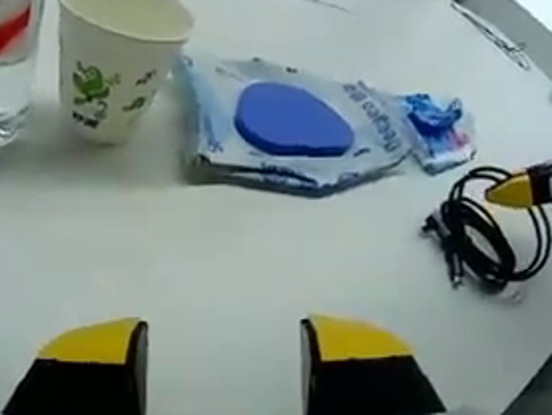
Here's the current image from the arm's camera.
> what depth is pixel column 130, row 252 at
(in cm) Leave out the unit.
19.9
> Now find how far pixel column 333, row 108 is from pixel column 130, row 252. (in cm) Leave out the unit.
22.4
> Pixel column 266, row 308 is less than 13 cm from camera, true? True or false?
false
